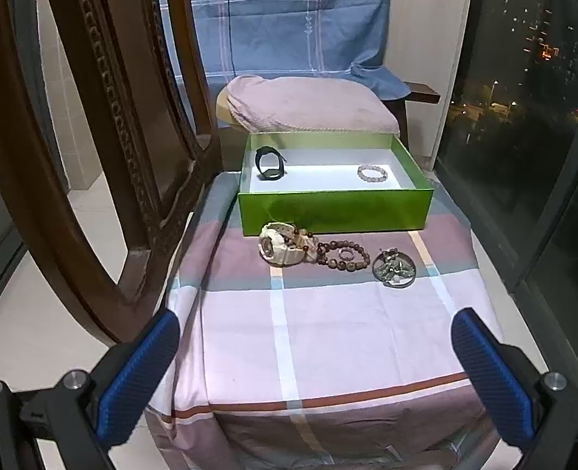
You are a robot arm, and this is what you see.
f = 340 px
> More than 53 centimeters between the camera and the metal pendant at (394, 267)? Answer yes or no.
No.
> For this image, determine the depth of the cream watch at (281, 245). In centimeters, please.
41.5 centimeters.
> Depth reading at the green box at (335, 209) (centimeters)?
45.3 centimeters.
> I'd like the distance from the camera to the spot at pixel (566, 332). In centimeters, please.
66.4 centimeters.
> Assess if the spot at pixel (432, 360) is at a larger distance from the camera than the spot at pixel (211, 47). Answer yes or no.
No.
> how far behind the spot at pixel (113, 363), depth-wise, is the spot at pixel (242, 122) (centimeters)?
58.0 centimeters.
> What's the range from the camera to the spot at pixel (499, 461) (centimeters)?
51.3 centimeters.
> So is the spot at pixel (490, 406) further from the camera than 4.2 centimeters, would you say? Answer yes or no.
Yes.
